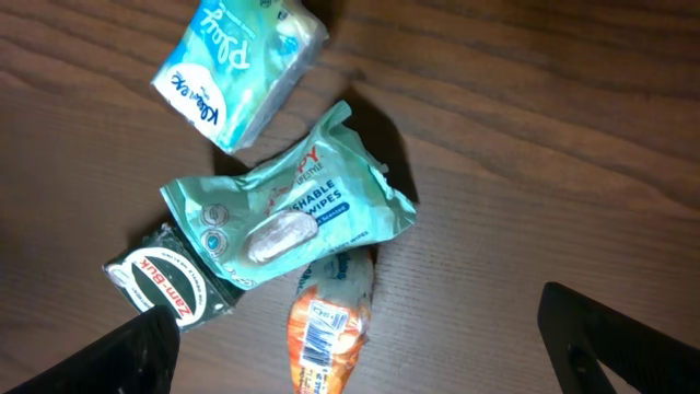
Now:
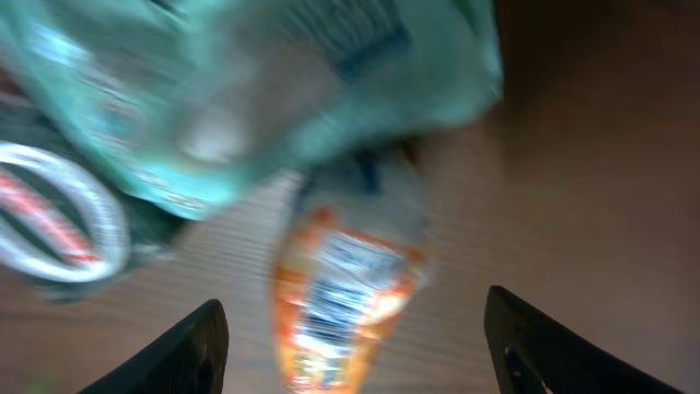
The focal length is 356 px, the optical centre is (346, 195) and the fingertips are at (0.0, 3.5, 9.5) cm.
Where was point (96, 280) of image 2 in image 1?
[184, 325]
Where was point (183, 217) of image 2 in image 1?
[241, 288]
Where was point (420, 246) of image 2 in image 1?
[358, 309]
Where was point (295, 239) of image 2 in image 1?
[298, 303]
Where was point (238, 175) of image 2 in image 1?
[270, 268]
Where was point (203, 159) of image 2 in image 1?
[254, 260]
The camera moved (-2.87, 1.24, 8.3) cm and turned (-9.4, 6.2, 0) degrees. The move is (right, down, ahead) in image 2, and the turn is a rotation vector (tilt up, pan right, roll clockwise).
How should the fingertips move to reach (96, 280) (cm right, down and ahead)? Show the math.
Match in image 1: (184, 325)
Lens distortion: small
Corrected for the turn = (184, 325) rotated by (9.4, -6.2, 0) degrees = (144, 267)
Shift in x = 144 - 96 = 48 px
Pixels from centre = 144 - 346 = -202 px
Depth = (focal length * move right - pixels from centre * move ahead) / shift = (356 * (-2.87) - (-202) * 8.3) / 48 = (-1021.72 - (-1676.6)) / 48 = 654.88 / 48 = 13.6 cm
Right of the camera = (x - centre x) * depth / focal length = (96 - 346) * 13.6 / 356 = -9.6 cm
Down from the camera = (y - centre y) * depth / focal length = (280 - 195) * 13.6 / 356 = 3.2 cm
From the fingertips = (right, down, depth) - fingertips = (-9.6, 3.2, 13.6) - (0.0, 3.5, 9.5) = (-9.6, -0.3, 4.1) cm
Between the fingers? no
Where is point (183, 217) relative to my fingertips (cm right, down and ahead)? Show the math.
Match in image 1: (241, 288)
Lens distortion: small, but the shift is too small to rely on once the turn is undone
Depth by eye: about 12.8 cm
Right of the camera = (x - centre x) * depth / focal length = (183 - 346) * 12.8 / 356 = -5.9 cm
Down from the camera = (y - centre y) * depth / focal length = (217 - 195) * 12.8 / 356 = 0.8 cm
From the fingertips = (right, down, depth) - fingertips = (-5.9, 0.8, 12.8) - (0.0, 3.5, 9.5) = (-5.9, -2.7, 3.3) cm
Between the fingers? no
